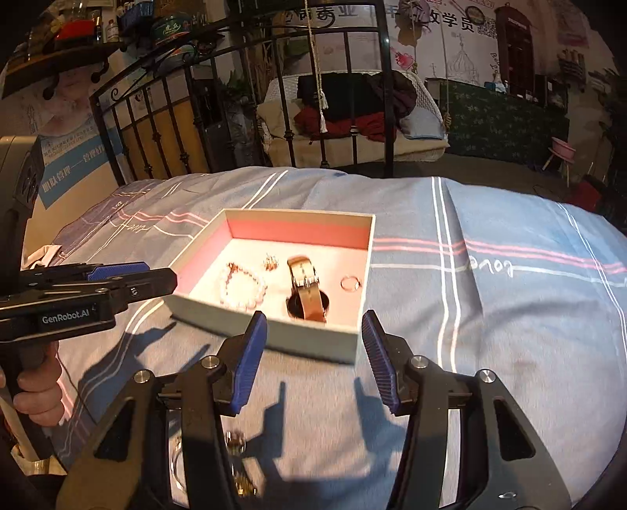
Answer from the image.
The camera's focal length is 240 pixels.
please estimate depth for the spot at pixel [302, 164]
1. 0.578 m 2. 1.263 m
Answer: 2.
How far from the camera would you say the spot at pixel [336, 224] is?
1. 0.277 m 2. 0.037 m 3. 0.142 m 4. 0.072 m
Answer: 1.
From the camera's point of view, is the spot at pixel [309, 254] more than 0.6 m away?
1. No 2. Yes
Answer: 1.
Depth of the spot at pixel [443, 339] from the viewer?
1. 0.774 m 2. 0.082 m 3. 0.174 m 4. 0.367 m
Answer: 3.
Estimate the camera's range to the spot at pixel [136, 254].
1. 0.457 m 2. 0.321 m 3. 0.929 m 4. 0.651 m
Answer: 2.
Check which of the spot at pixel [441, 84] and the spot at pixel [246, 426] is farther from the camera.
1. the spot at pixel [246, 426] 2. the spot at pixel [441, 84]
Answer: 2.
